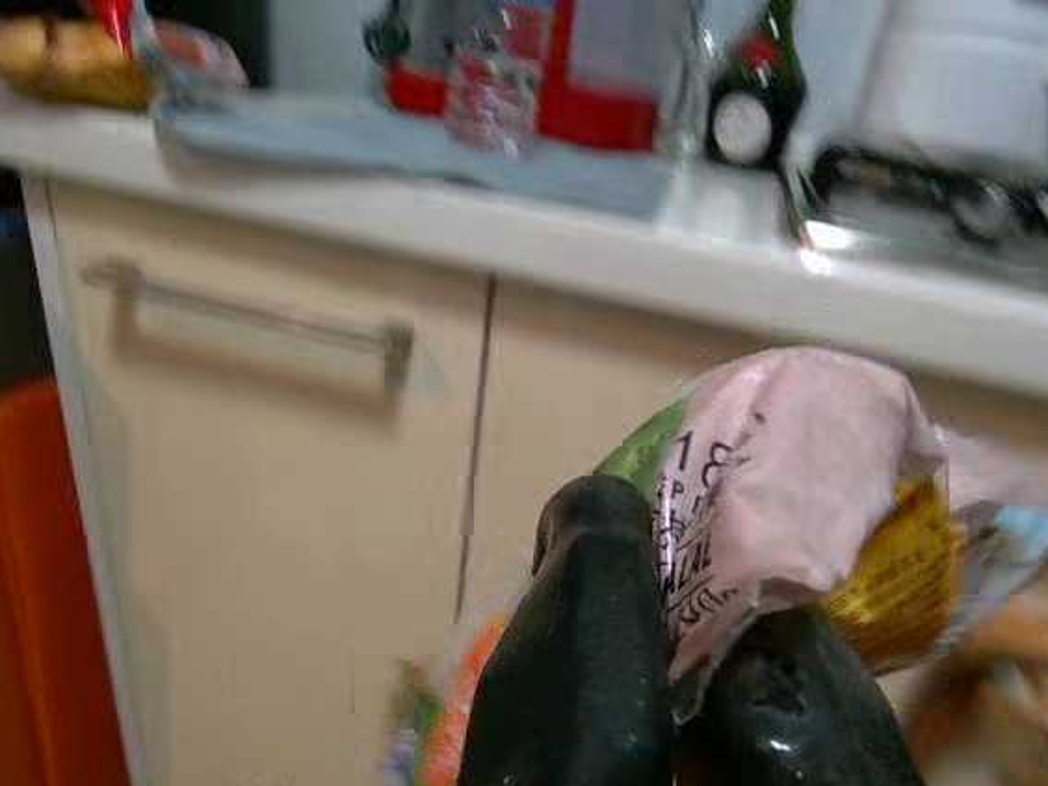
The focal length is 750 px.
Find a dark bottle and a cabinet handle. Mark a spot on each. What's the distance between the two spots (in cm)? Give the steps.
Dark bottle: pixel (760, 91), depth ~ 73.0 cm
Cabinet handle: pixel (389, 342), depth ~ 43.4 cm
Offset across the image ~ 39.9 cm
Depth offset = 73.0 - 43.4 = 29.6 cm
Distance = sqrt(offset across the image**2 + depth offset**2) = sqrt(39.9**2 + 29.6**2) = 49.7 cm
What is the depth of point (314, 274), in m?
0.433
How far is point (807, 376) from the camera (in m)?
0.079
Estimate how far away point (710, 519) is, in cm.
7.3
